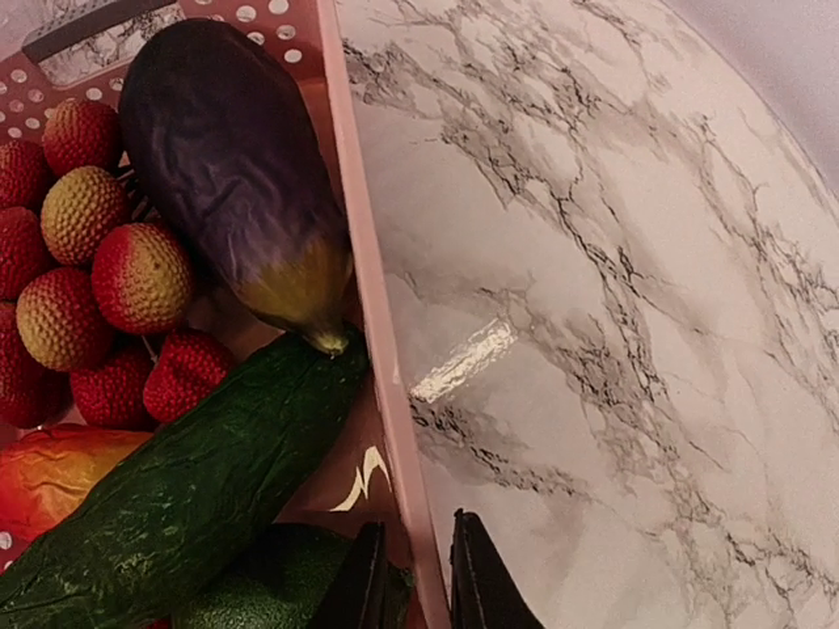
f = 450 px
Operator: How far should the hand move laterally to line up with the green vegetable at 178,510?
Robot: left by 58mm
Operator: left or right of the gripper, the green cucumber at 275,586?
Robot: left
